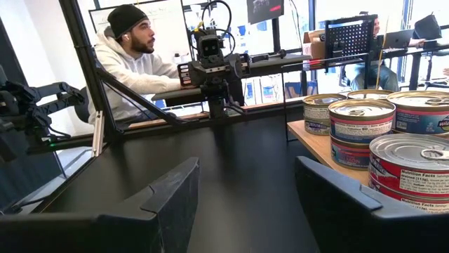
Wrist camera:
Ignoring left-right and up-down, how far ahead of the fingers along the tool axis is the tin seen at (362,117)?
(A) 414 millimetres (B) 283 millimetres (C) 606 millimetres (D) 194 millimetres
(D) 194 millimetres
Is the gripper more to the left than the silver lid seen at (415,151) is?
(A) Yes (B) No
(A) Yes
Which side would I find the tin seen at (362,117) on relative to my fingers, left or right?
(A) left (B) right
(B) right
fingertips to the silver lid seen at (415,151), forward component along the tool axis only?
(A) 221 millimetres (B) 120 millimetres
(B) 120 millimetres
